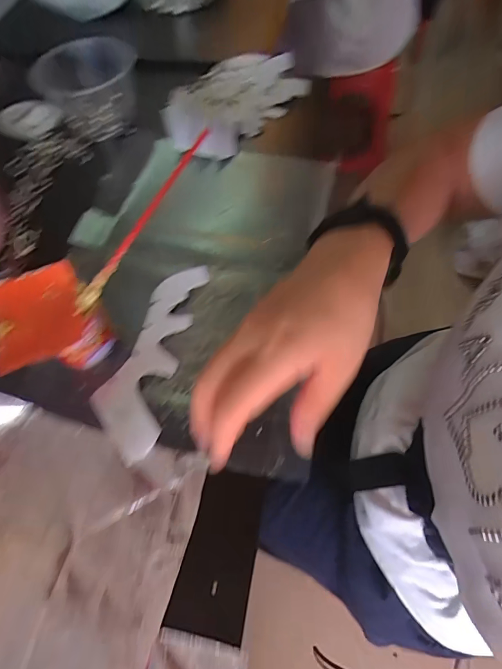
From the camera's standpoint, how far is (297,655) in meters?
0.90

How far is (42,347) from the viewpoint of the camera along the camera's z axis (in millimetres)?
340

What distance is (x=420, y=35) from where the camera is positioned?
1.30 metres

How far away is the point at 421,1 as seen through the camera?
1.19 m

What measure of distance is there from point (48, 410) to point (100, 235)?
0.793 feet

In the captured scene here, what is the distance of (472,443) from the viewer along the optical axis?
227 millimetres

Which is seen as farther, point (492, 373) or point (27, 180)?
point (27, 180)

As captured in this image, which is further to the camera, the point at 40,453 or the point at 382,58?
the point at 382,58

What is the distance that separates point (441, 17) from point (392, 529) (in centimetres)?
177.4

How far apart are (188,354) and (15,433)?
0.602ft

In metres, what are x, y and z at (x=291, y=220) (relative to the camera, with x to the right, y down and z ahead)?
(0.056, -0.158, 0.518)

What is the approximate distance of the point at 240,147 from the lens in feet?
1.94

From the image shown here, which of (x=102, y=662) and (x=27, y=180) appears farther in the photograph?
(x=27, y=180)

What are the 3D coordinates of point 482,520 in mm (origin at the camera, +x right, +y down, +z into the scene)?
(125, 100, 201)

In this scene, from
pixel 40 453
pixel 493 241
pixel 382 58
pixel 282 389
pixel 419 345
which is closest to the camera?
pixel 282 389

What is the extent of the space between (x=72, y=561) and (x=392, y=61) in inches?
62.42

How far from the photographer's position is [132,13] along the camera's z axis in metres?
0.70

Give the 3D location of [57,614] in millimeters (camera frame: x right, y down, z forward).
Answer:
(-158, 229, 304)

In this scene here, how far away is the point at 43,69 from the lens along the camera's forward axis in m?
0.49

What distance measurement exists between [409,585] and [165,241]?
47.6cm

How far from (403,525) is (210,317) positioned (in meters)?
0.29

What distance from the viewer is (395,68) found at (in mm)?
1304

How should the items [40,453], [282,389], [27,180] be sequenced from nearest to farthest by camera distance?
1. [282,389]
2. [40,453]
3. [27,180]
